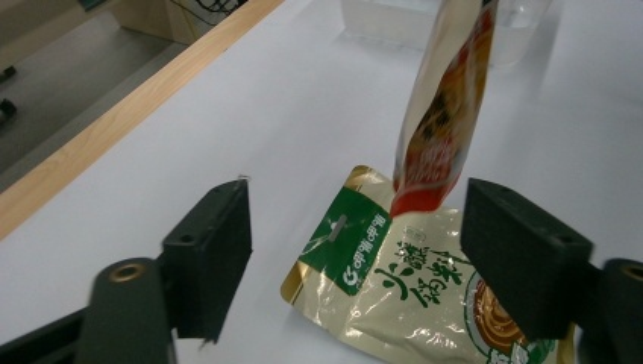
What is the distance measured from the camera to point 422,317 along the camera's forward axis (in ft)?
0.677

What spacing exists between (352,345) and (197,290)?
169mm

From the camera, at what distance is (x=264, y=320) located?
8.99 inches

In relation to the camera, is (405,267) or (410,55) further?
(410,55)

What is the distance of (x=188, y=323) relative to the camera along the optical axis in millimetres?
71

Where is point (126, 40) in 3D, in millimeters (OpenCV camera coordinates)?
(-1019, -739, 1703)

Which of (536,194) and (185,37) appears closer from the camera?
(536,194)

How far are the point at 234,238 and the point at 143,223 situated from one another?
0.241 meters

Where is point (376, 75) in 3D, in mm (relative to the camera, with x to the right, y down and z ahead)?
(62, -121, 372)

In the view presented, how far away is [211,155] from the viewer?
325 mm

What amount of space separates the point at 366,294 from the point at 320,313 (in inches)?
1.40

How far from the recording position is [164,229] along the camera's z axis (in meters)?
0.280

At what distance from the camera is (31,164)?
4.044ft

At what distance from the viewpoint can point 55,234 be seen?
0.949 ft

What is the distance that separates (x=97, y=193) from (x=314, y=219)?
21.3 centimetres

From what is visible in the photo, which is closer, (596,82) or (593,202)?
(593,202)

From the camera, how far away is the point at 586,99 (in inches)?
12.49
